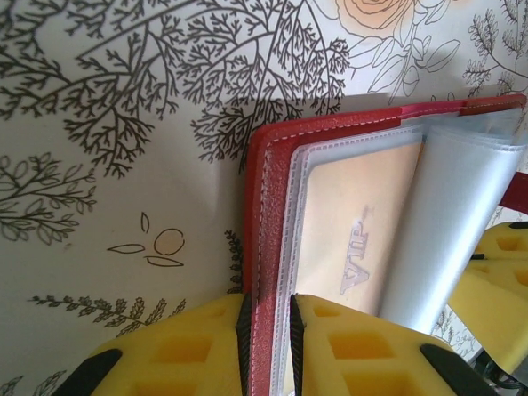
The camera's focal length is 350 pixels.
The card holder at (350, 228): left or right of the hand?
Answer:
right
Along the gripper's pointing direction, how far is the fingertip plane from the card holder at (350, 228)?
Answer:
0.024 metres
